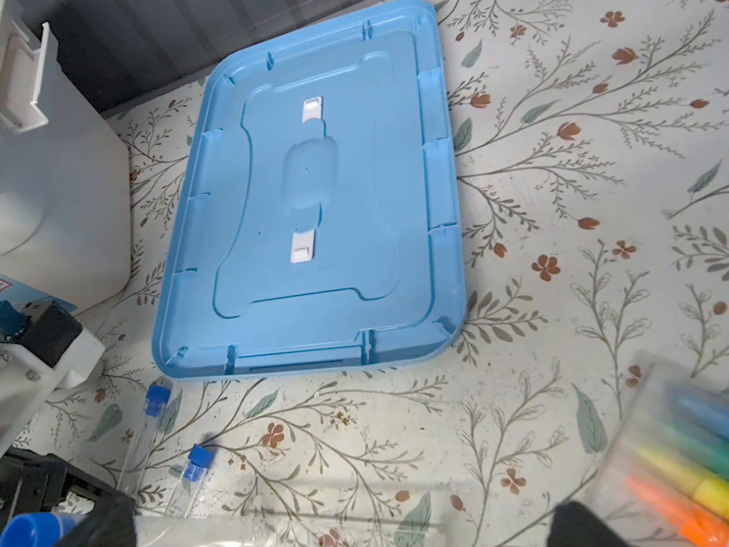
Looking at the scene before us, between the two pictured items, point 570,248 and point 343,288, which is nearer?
point 570,248

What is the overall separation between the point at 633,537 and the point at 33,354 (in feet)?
1.099

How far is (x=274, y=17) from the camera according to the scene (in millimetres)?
517

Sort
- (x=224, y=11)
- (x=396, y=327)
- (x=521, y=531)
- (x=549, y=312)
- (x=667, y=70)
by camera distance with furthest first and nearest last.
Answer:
(x=224, y=11) → (x=667, y=70) → (x=396, y=327) → (x=549, y=312) → (x=521, y=531)

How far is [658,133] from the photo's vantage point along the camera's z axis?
318 millimetres

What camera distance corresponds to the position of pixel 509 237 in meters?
0.318

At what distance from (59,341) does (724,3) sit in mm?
508

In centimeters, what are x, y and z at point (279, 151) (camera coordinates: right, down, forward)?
(-8.0, -10.5, 41.5)

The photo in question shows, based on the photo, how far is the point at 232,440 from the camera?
317 mm

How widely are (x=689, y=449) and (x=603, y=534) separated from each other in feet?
0.625

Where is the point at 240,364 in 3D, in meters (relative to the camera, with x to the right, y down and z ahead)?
(-0.092, 0.062, 0.332)

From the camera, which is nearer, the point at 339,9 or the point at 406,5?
the point at 406,5

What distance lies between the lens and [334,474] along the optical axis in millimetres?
287

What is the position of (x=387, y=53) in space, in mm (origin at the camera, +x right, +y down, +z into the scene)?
(20, -192, 424)

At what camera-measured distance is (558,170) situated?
329 mm

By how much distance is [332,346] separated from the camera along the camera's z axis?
0.318 m

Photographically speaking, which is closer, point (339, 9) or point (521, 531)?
point (521, 531)

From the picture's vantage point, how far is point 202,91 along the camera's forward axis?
50.3 cm

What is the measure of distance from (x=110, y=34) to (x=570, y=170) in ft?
1.664

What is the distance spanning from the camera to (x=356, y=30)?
45.1 centimetres

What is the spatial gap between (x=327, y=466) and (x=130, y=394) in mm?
180

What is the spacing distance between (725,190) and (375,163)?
0.232m

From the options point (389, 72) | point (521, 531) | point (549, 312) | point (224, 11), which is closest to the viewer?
point (521, 531)
